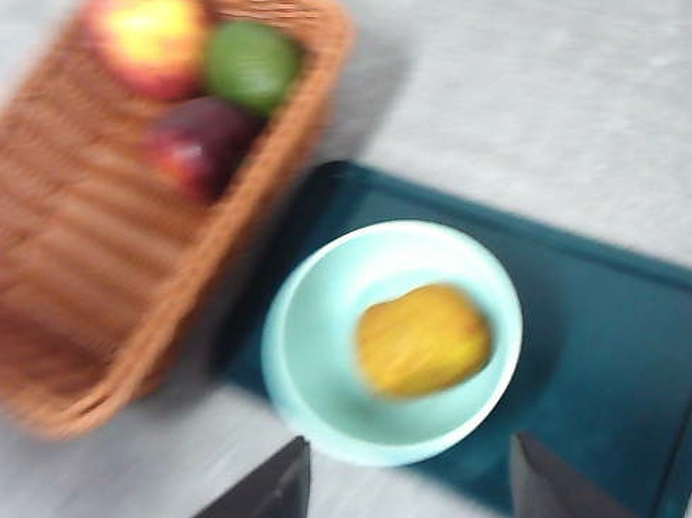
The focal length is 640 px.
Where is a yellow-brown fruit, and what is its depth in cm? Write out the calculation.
Pixel: (252, 67)
Opposite edges: (206, 45), (293, 82)
Size in pixels = √((293 - 206)² + (82 - 45)²) = 95 px
True size ≈ 5.8 cm
Depth = focal length × true size / size in pixels = 640 × 5.8 / 95 = 39.1 cm
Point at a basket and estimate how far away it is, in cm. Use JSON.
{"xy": [99, 248], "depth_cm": 41.1}
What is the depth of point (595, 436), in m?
0.322
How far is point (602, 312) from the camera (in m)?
0.344
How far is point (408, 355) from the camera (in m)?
0.309
